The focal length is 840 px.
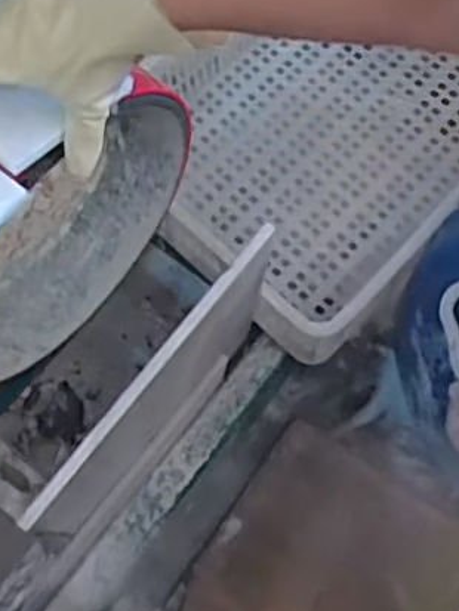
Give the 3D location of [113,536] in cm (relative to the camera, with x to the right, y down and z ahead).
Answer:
(-13.4, 26.2, 99.6)

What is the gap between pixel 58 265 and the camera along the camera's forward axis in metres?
0.782

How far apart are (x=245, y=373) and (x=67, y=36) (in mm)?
654

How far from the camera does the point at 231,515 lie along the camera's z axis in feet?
3.895

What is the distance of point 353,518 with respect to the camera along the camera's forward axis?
1.187 metres

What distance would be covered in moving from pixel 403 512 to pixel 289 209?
1.435 ft

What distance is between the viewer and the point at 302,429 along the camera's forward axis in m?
1.218

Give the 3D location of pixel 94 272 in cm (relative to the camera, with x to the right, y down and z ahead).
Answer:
(-12.5, -3.1, 77.2)

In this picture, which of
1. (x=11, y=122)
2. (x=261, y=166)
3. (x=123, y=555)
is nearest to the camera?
(x=11, y=122)

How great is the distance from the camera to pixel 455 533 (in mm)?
1160

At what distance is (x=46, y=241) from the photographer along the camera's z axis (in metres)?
0.776

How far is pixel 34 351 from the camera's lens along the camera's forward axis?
2.409ft

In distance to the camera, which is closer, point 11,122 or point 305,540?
point 11,122

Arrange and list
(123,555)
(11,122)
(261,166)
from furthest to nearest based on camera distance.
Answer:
(261,166) > (123,555) > (11,122)

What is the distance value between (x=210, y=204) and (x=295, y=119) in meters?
0.181

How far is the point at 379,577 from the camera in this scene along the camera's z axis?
45.55 inches

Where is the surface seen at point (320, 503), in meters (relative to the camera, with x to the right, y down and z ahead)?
(0.124, 0.268, 1.195)

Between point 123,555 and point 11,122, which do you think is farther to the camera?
point 123,555

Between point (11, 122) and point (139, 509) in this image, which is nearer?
point (11, 122)

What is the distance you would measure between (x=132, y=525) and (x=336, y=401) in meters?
0.377

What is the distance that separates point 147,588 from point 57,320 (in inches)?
21.05

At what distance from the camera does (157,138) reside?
725 mm

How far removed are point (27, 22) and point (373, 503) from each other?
0.896 metres
